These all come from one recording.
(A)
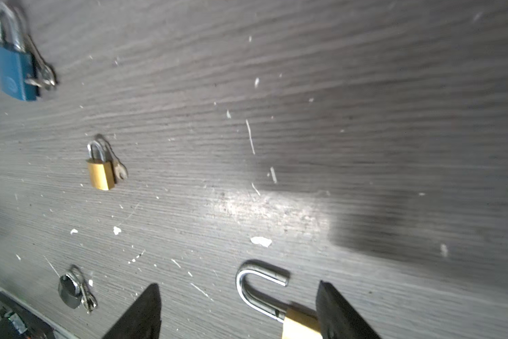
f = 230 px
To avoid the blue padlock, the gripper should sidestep right.
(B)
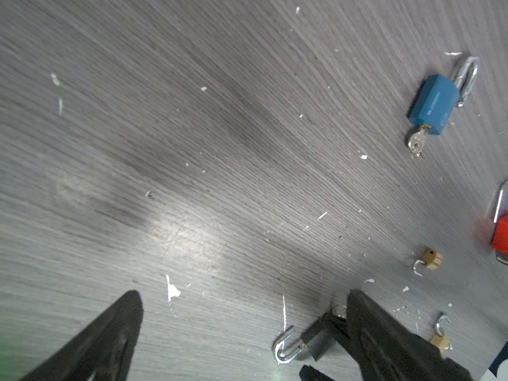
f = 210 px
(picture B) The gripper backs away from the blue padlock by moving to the left.
